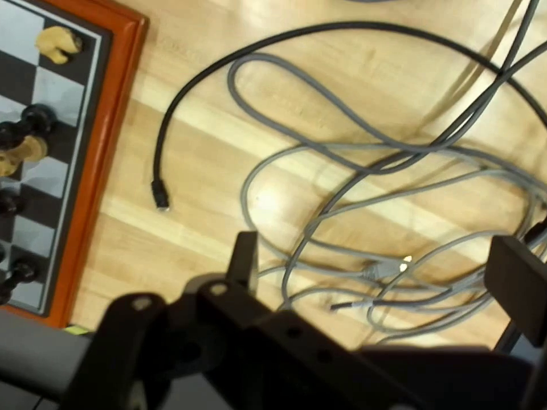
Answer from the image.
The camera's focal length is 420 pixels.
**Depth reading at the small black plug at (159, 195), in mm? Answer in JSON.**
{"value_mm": 408}

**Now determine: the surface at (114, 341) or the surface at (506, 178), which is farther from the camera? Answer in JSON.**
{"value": "surface at (506, 178)"}

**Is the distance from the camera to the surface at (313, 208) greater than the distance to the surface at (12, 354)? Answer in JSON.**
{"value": false}

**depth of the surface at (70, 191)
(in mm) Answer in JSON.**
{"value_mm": 405}

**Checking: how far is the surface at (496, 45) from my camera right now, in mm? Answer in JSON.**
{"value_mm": 328}

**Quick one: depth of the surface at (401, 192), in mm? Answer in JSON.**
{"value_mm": 389}

